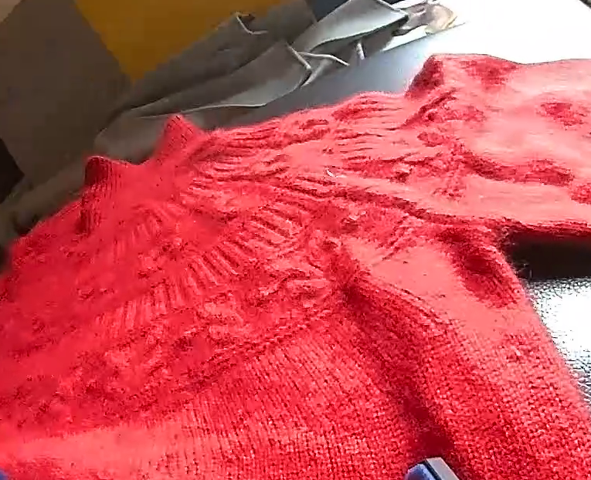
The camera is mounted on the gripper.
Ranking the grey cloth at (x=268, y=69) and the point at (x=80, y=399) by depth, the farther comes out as the grey cloth at (x=268, y=69).
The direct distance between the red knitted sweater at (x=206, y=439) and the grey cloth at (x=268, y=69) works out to 69.2 centimetres.
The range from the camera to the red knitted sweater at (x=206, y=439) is 13.7 centimetres.
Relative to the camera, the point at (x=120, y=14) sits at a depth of 82.7 centimetres.
